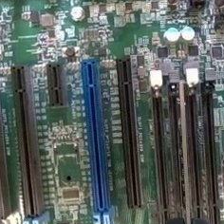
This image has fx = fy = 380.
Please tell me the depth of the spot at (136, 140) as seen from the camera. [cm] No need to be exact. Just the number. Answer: 23
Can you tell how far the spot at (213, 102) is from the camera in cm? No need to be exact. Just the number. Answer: 23
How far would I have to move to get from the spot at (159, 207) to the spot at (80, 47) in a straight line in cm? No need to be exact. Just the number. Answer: 11
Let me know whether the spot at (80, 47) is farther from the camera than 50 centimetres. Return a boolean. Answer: False
